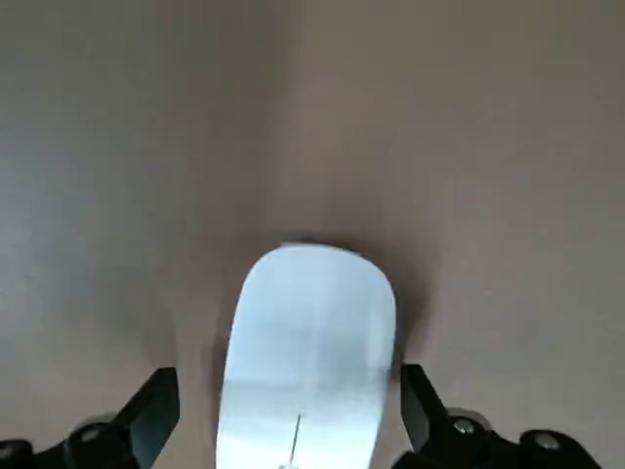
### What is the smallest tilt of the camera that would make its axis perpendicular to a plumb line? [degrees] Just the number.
82

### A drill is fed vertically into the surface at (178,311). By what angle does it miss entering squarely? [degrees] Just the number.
0

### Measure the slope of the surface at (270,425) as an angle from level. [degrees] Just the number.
3

